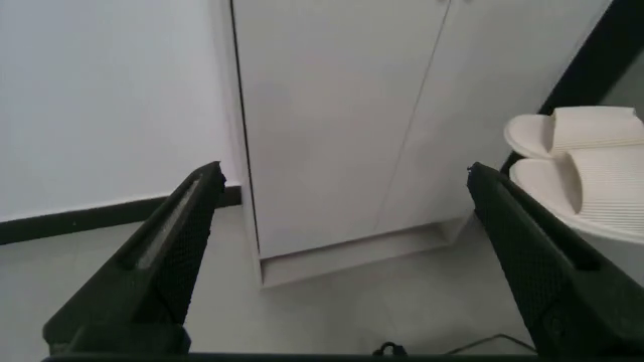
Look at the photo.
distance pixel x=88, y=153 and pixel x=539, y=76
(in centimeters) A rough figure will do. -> That's roughly 74 cm.
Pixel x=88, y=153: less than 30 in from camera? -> yes
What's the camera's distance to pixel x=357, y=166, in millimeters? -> Roughly 471 mm.
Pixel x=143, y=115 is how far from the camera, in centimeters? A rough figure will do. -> Roughly 57 cm from the viewpoint.
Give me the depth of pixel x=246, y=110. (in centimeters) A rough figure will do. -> Roughly 34 cm from the viewpoint.
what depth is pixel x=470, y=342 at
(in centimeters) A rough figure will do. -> The depth is 66 cm.
